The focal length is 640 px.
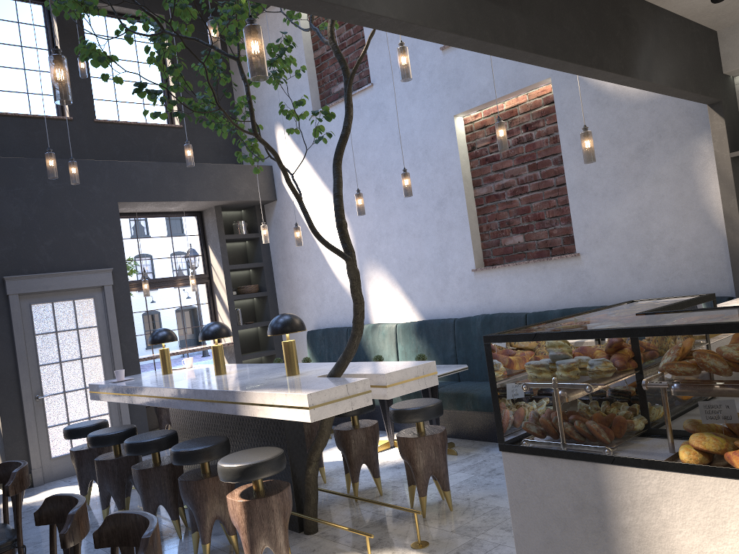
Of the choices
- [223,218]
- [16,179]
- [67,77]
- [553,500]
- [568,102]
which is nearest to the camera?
[553,500]

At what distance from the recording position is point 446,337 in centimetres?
669

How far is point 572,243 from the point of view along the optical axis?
5861 mm

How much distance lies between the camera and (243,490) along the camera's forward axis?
139 inches

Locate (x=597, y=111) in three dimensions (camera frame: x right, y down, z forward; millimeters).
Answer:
(1929, -1450, 5404)

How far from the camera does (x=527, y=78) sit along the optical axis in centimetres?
588

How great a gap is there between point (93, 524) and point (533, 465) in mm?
4130

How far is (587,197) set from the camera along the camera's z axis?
555 cm

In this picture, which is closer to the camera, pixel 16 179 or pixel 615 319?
pixel 615 319

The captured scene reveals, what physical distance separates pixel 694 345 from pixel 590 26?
6.76ft

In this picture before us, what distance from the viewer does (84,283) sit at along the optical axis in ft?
23.6

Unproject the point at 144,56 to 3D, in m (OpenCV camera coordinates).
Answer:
(-3.17, -3.19, 9.02)

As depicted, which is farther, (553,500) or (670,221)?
(670,221)

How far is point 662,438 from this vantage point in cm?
199

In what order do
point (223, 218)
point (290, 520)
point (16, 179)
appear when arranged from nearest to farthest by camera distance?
point (290, 520)
point (16, 179)
point (223, 218)

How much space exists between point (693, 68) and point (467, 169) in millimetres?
2715

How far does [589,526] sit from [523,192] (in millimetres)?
4403

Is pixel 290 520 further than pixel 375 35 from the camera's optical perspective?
No

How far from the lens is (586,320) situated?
2554mm

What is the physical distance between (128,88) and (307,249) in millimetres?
3347

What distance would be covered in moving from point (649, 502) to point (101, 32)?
29.5 ft

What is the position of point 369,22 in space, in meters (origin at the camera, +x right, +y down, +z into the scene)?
(0.00, -0.95, 2.33)

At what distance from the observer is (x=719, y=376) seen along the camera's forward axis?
1.85 m
